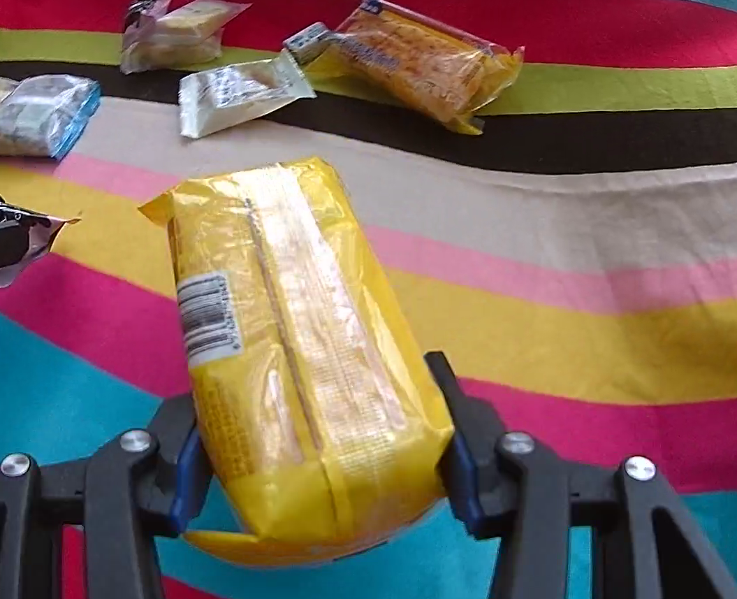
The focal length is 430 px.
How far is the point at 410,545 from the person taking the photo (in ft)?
0.46

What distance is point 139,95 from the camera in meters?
0.25

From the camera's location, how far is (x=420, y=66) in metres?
0.23

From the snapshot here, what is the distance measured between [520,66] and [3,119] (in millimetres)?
347

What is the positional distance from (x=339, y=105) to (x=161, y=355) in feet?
0.62

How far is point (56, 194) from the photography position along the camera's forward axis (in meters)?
0.20

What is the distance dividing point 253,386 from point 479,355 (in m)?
0.12

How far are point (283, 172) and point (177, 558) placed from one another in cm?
13.9

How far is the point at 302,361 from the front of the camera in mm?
89

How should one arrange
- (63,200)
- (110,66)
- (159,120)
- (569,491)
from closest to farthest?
(569,491) → (63,200) → (159,120) → (110,66)

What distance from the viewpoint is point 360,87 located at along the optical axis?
26.6 centimetres

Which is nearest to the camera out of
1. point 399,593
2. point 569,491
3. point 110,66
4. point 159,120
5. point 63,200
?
point 569,491

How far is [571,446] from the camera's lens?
162 mm

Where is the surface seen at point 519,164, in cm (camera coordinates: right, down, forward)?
(9.0, -7.7, 23.2)

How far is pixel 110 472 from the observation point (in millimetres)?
66

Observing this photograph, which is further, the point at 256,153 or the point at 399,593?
the point at 256,153

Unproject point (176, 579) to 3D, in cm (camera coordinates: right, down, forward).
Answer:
(-6.5, 10.4, 12.0)

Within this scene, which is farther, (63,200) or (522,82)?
(522,82)

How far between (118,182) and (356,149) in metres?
0.14

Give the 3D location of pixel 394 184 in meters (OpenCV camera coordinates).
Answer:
(0.014, -0.061, 0.225)

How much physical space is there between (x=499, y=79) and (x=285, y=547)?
0.828 ft

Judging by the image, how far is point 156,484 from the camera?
0.235 ft

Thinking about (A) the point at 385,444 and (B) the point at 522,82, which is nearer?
(A) the point at 385,444
